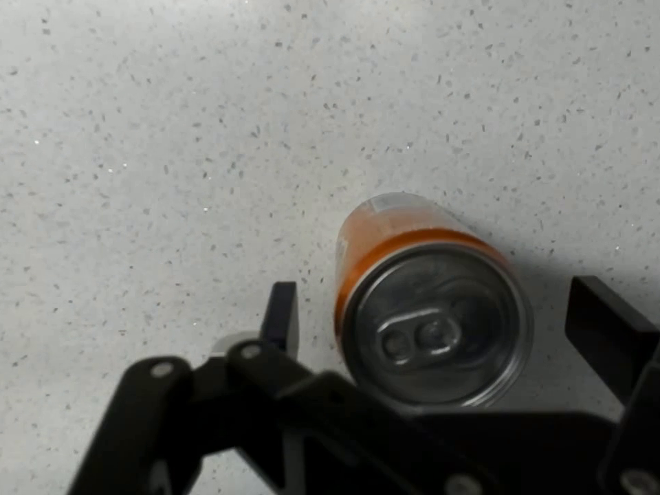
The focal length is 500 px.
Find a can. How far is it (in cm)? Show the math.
Position in the image: (433, 313)
Opposite edges: (335, 302), (528, 302)
Apparent size = 528 − 335 = 193 px
Physical size ≈ 5.4 cm
Depth = focal length × physical size / apparent size = 500 × 5.4 / 193 = 14.0 cm
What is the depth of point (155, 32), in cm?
22.1
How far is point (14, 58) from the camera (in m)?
0.22
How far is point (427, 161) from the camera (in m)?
0.23
